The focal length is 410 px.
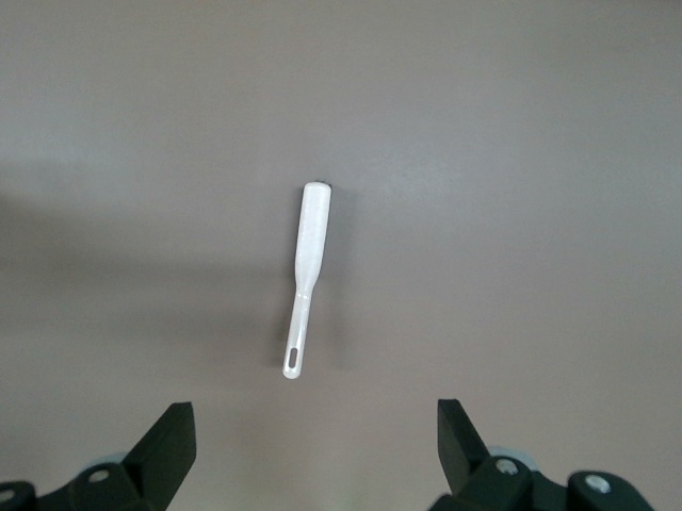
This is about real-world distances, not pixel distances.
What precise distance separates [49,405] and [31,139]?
41.6 cm

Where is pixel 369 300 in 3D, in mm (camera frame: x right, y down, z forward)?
(40, 68, 644)

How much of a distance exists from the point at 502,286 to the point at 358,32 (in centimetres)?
44.1

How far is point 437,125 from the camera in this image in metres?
0.61

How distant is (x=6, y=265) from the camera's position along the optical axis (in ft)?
2.07

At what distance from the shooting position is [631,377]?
662mm

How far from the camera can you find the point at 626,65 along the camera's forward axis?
607 millimetres

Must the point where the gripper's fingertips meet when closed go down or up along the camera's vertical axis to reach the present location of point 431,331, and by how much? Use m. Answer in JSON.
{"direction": "down", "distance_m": 0.058}

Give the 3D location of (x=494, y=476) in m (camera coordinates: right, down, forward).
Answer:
(0.037, 0.054, 0.101)

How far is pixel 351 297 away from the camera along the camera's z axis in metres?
0.64

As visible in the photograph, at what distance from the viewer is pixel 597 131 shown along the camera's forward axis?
618 millimetres

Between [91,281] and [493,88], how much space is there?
68.0cm

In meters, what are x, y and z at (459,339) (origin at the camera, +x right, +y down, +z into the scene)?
(0.184, 0.130, 0.652)

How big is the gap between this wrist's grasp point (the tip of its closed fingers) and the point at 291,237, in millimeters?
482

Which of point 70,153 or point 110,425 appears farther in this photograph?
point 110,425

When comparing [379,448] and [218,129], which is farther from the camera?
[379,448]

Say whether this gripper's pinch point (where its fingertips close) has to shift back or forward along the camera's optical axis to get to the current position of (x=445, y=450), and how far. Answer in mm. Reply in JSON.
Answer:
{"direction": "back", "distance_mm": 28}

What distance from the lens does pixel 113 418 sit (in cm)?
66.0

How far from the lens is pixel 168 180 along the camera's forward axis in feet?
2.04

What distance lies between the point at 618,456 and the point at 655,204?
0.41 meters

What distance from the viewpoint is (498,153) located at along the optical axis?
62.0cm

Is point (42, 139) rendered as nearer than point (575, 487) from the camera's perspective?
No

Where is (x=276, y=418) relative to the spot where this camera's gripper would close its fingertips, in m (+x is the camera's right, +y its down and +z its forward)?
(-0.098, 0.202, 0.500)

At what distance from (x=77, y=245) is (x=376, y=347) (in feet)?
1.61

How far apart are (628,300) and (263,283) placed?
1.887 feet
